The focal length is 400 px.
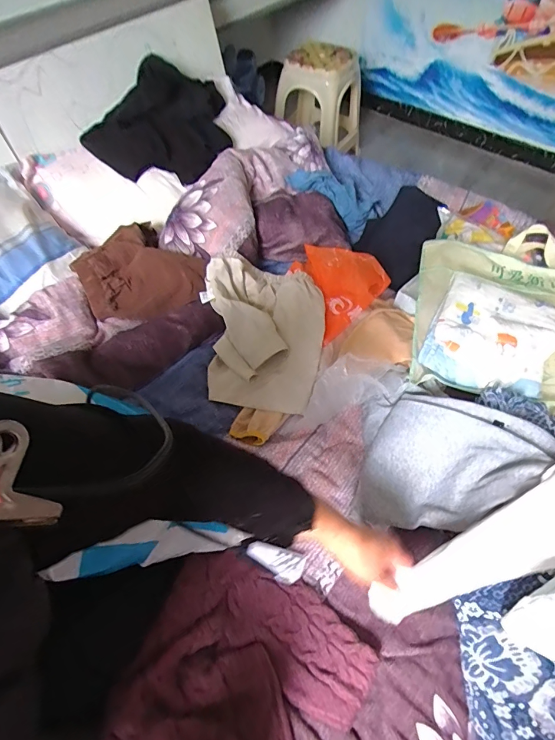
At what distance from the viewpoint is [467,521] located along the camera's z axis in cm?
55.2

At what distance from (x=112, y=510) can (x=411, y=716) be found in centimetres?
46.7

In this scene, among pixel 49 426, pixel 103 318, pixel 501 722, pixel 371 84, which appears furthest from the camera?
pixel 371 84

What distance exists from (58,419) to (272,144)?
1.127 m

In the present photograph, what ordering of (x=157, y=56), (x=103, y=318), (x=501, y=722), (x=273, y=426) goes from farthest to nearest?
(x=157, y=56) > (x=103, y=318) > (x=273, y=426) > (x=501, y=722)

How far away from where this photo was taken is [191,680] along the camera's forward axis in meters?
0.474

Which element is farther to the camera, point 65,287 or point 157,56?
point 157,56

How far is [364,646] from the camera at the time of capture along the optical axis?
1.702ft

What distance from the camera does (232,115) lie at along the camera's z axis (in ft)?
3.883

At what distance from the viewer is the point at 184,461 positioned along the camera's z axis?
0.359 metres

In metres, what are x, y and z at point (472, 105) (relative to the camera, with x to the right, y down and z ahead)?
(1.012, -1.369, 2.094)

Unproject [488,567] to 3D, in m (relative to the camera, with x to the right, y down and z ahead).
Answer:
(0.272, 0.253, 0.519)

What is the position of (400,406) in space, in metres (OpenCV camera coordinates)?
(0.210, 0.062, 0.689)

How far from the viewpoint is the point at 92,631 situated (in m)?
0.490

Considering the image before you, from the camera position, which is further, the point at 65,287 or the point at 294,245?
the point at 294,245

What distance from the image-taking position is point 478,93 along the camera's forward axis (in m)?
2.043

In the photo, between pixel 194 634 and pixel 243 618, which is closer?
pixel 194 634

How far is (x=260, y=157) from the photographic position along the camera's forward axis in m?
1.080

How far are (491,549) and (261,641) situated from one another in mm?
321

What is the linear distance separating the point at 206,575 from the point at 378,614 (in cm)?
23.0

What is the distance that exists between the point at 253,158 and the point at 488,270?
64.8 centimetres

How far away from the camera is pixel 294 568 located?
0.433 m

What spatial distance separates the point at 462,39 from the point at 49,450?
255.4cm
